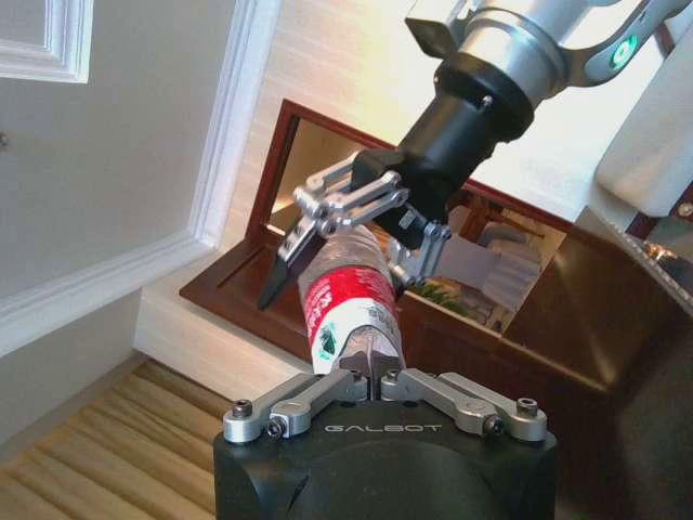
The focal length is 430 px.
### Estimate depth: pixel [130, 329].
2.41 meters

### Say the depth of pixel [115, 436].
2.43 meters

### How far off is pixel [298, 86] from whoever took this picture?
2.53 meters

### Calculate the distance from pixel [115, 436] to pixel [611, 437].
2.75 meters

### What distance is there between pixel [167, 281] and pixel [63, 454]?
1.05 meters

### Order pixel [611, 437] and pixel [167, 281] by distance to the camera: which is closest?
pixel [611, 437]

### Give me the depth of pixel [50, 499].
2.04 meters

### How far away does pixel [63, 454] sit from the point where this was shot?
2.24 meters

